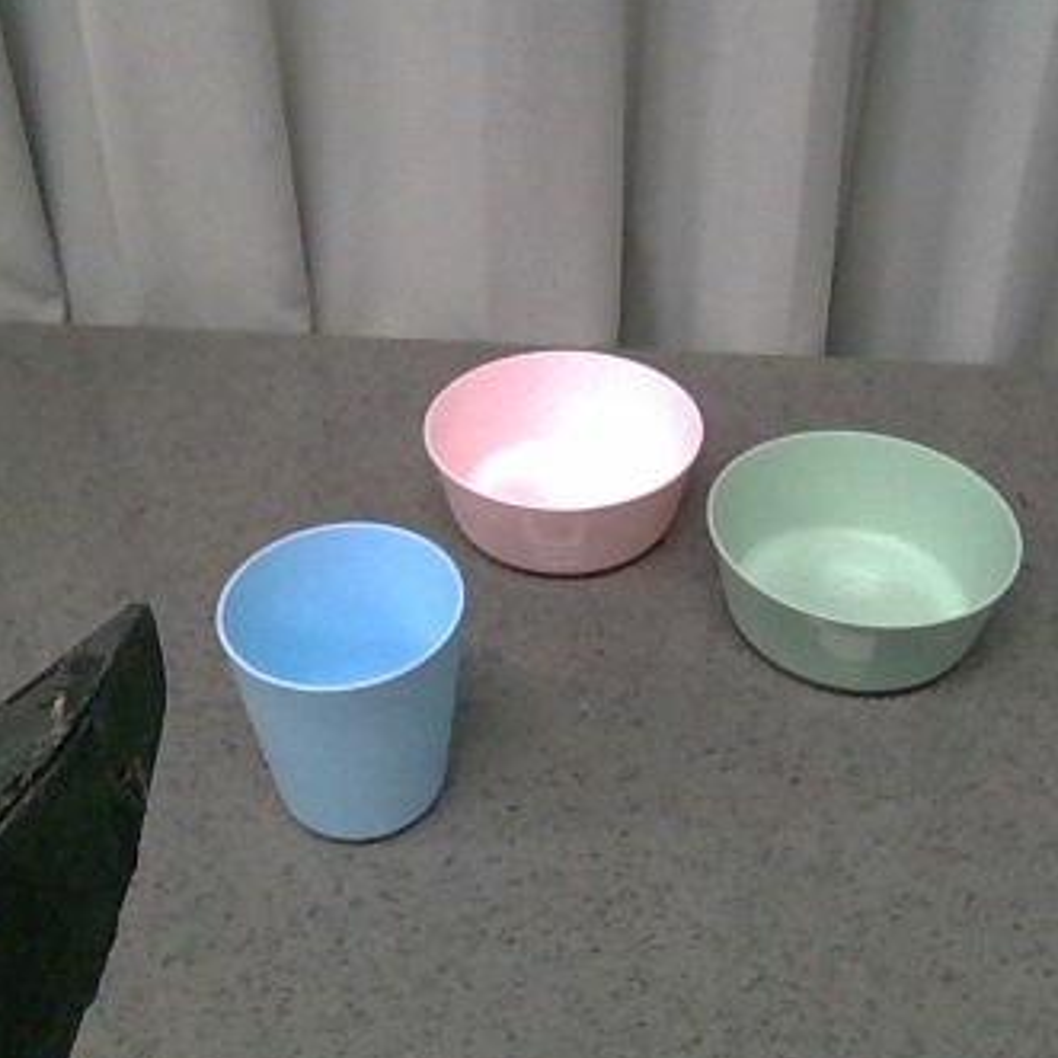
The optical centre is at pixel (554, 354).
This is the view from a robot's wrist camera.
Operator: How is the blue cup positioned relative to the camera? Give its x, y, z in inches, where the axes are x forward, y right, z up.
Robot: (17.1, -2.9, -3.6)
